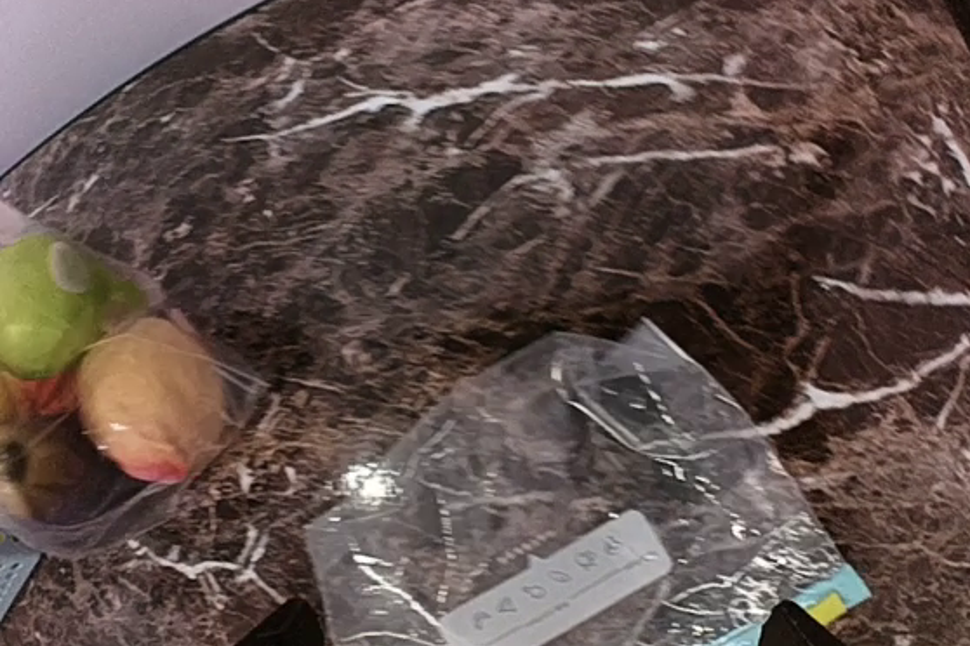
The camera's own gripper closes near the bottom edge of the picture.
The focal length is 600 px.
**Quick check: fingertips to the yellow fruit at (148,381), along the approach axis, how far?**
About 12.5 cm, forward only.

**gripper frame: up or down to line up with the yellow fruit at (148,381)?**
The gripper should go down.

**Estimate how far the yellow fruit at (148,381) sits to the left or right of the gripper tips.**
Estimate: 16.8 cm to the left.

